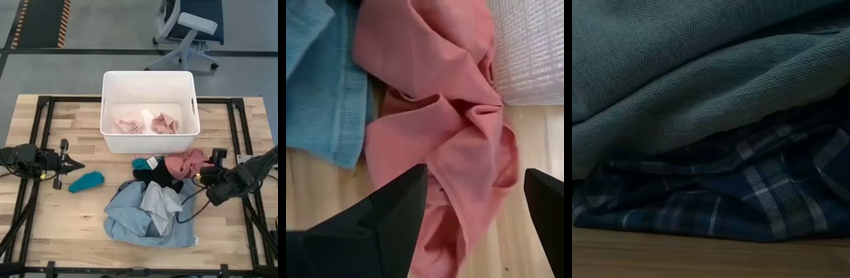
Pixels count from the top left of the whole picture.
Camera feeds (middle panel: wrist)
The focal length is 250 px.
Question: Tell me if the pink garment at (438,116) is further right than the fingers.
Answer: No.

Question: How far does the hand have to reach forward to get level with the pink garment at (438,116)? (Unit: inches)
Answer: Around 2.1 in forward.

